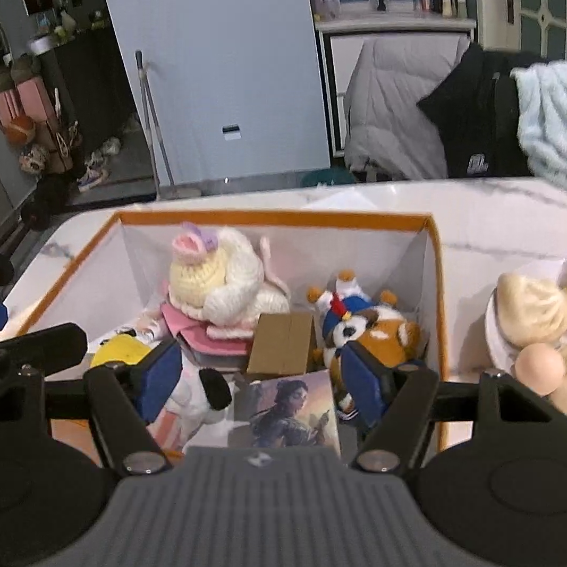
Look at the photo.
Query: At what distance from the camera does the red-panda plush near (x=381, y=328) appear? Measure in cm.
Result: 26.1
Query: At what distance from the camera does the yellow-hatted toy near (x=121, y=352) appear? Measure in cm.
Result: 26.2
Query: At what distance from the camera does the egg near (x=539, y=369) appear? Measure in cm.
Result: 24.0
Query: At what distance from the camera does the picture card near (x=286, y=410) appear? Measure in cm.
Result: 24.6
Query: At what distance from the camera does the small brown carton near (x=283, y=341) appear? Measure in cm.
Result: 29.4
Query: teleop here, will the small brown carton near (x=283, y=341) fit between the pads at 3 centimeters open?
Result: no
